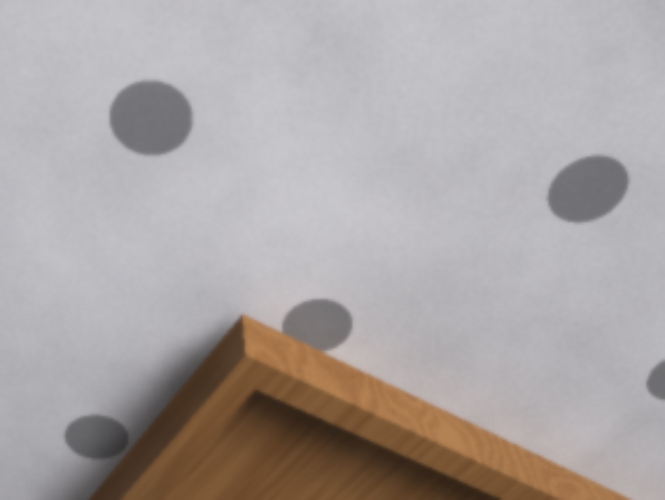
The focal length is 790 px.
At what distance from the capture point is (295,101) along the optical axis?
0.139 metres

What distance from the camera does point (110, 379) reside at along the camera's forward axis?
0.172 m

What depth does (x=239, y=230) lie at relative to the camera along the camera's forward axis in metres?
0.153

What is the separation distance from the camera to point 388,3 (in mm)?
131
